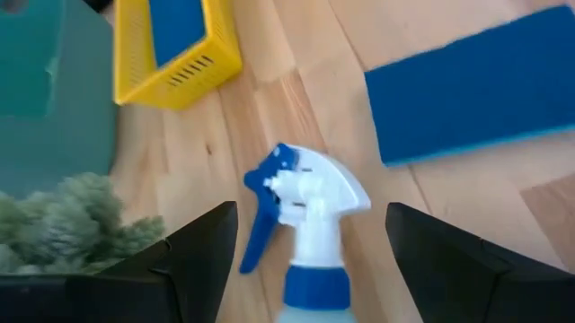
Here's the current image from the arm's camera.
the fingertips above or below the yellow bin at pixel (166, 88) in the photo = Below
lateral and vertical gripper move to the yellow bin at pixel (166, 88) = Left by 117 mm / up by 32 mm
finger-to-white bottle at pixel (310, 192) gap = 44 mm
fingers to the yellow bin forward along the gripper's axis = 161 mm
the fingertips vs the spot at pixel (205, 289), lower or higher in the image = Higher
